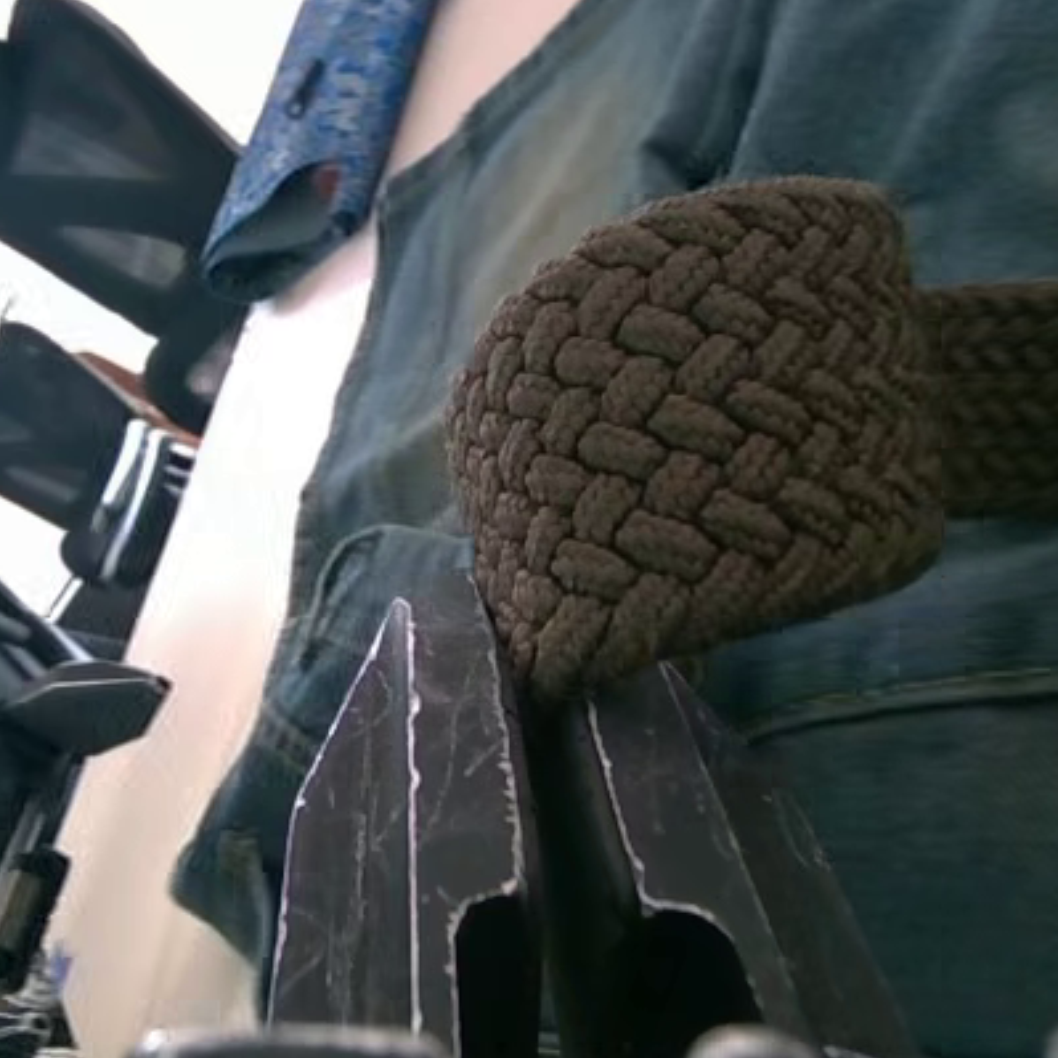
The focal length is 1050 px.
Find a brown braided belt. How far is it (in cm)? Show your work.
Position in the image: (725, 430)
Opposite edges: (826, 181), (911, 578)
Apparent span = √((911 - 826)² + (578 - 181)²) = 406 px
Actual span ≈ 3.1 cm
Depth = focal length · actual span / apparent span = 1050 · 3.1 / 406 = 8.0 cm
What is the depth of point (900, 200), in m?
0.182
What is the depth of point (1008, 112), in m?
0.170
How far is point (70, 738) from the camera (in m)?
0.257
